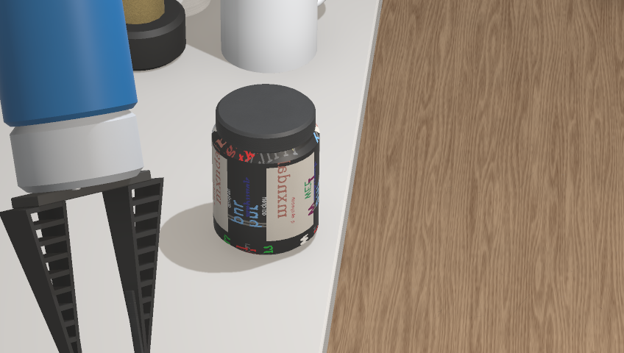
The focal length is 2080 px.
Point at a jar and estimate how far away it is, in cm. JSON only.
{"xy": [266, 169], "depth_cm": 137.0}
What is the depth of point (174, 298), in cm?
137.5
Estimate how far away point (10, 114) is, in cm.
112.1
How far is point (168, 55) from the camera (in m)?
1.614
